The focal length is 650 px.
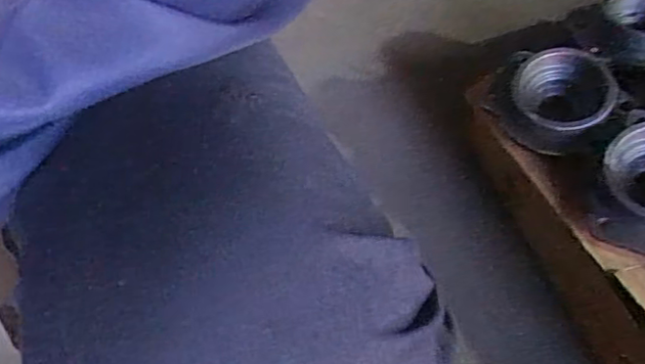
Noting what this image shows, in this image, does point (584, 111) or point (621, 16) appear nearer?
point (584, 111)

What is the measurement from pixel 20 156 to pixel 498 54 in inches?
28.82

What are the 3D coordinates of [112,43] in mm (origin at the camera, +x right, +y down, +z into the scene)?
(-64, -42, 198)

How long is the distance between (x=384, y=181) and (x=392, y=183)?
0.42 inches

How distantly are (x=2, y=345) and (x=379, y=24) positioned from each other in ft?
1.968

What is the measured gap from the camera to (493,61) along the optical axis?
840 millimetres

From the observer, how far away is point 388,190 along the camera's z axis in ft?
2.774

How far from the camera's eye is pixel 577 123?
571mm

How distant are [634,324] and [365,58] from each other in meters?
0.508

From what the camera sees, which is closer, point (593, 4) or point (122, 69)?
point (122, 69)

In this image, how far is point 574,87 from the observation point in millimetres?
601

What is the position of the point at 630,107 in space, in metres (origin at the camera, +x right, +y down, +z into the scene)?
(0.287, -0.070, 0.606)

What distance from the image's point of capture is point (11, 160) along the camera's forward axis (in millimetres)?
205

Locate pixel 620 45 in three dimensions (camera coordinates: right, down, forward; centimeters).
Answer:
(30.0, -13.8, 65.6)

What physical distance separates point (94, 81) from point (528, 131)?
0.482 metres

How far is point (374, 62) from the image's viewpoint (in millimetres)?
889

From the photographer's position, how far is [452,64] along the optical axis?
34.67 inches

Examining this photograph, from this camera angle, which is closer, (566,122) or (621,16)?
(566,122)

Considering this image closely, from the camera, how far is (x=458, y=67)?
875mm

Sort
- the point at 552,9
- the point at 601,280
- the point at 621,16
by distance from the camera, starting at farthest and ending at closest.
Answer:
the point at 552,9
the point at 621,16
the point at 601,280

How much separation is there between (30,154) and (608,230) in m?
0.473

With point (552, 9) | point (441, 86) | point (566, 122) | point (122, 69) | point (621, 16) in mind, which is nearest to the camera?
point (122, 69)

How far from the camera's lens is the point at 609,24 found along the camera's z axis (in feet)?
2.279
